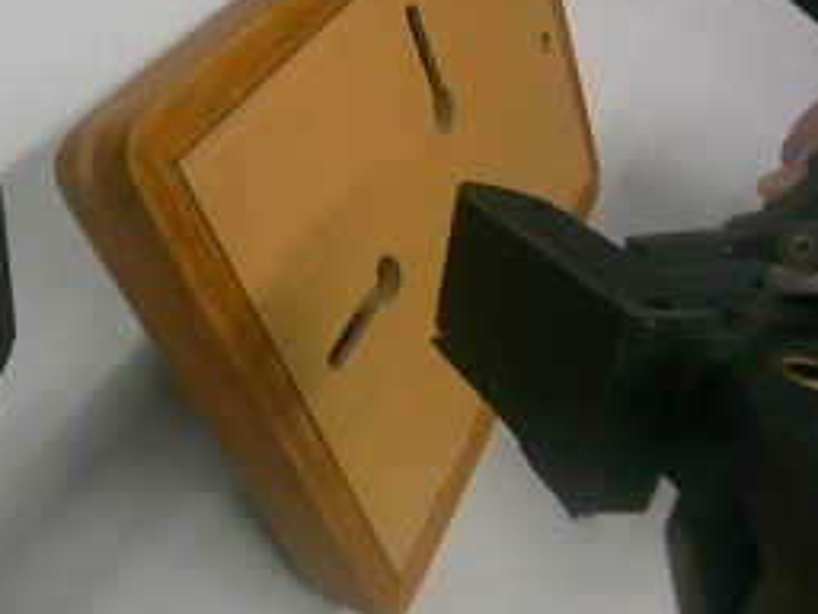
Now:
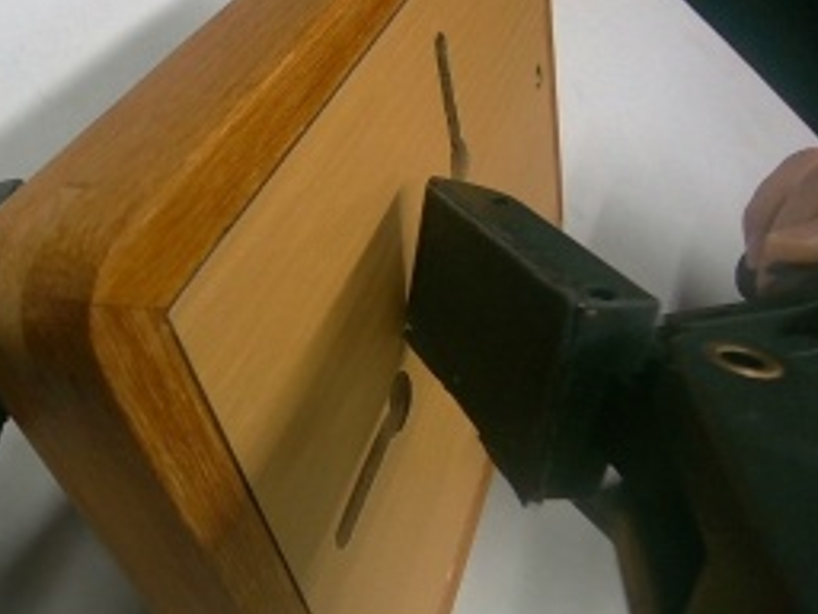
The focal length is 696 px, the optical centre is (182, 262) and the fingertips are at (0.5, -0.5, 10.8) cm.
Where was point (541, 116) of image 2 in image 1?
[553, 76]
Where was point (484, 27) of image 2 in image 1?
out of view
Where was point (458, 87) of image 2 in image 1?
[436, 45]
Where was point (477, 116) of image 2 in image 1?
[463, 70]
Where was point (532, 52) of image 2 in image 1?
[534, 21]
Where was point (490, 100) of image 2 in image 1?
[479, 58]
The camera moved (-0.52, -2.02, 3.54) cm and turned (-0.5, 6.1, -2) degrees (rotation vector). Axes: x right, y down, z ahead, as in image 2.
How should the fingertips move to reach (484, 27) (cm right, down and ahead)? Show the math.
Same point in image 1: out of view, so can't triangulate
Depth ≈ 13.1 cm
Right of the camera = (x - centre x) × depth / focal length = (484 - 182) × 13.1 / 696 = 5.7 cm
Down from the camera = (y - centre y) × depth / focal length = (27 - 262) × 13.1 / 696 = -4.4 cm
From the fingertips = (right, down, depth) - fingertips = (5.7, -4.4, 13.1) - (0.5, -0.5, 10.8) = (5.2, -3.9, 2.3) cm
Between the fingers? no
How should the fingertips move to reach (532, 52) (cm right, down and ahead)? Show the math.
Same point in image 1: (534, 21)
Lens distortion: small
With the camera's turn undone = (534, 21) rotated by (0.5, -6.1, 2) degrees = (454, 36)
Parallax in x = 454 - 532 = -78 px
Pixels from centre = 454 - 182 = 272 px
Depth = (focal length × move right - pixels from centre × move ahead) / parallax = (696 × (-0.52) - 272 × 3.54) / (-78) = (-361.92 - 962.88) / (-78) = -1324.8 / (-78) = 17.0 cm
Right of the camera = (x - centre x) × depth / focal length = (532 - 182) × 17.0 / 696 = 8.5 cm
Down from the camera = (y - centre y) × depth / focal length = (52 - 262) × 17.0 / 696 = -5.1 cm
From the fingertips = (right, down, depth) - fingertips = (8.5, -5.1, 17.0) - (0.5, -0.5, 10.8) = (8.0, -4.6, 6.2) cm
Between the fingers? no
